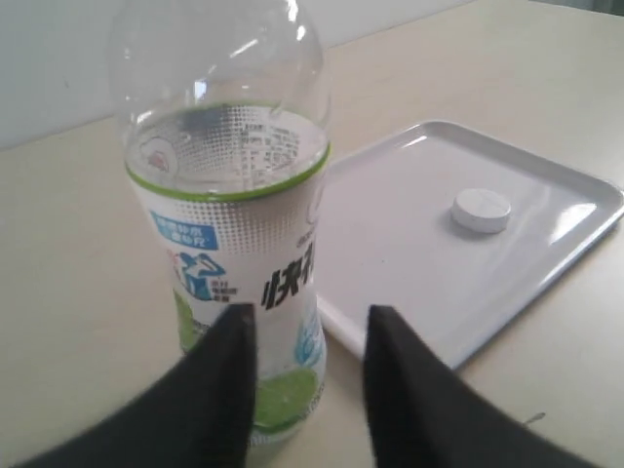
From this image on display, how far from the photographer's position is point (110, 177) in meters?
0.421

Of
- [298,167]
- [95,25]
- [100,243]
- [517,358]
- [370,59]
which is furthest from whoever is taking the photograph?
[370,59]

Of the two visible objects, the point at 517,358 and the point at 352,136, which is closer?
the point at 517,358

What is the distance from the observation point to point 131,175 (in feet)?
0.483

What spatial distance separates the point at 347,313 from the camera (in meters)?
0.290

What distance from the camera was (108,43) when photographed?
47.4 cm

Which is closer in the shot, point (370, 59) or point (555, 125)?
point (555, 125)

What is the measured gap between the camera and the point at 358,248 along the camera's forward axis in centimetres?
33.9

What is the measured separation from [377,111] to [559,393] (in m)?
0.350

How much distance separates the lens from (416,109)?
1.731 feet

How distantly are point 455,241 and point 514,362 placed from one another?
0.333ft

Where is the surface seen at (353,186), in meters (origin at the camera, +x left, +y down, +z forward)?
(-0.036, -0.022, 0.403)

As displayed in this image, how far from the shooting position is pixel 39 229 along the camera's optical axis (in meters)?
0.361

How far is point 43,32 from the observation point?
430 millimetres

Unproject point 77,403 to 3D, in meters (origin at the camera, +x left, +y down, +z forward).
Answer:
(0.117, 0.096, 0.243)

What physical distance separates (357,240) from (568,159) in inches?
8.91

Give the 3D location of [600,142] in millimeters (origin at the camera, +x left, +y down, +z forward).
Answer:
(-273, -66, 458)

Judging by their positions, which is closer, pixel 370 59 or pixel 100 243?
pixel 100 243

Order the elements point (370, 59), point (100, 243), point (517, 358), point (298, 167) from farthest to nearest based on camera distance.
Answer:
point (370, 59), point (100, 243), point (517, 358), point (298, 167)

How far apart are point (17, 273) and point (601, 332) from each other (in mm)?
364

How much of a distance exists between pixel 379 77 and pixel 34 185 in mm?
405

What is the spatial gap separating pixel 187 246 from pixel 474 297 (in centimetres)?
20.6

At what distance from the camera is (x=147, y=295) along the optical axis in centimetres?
30.2
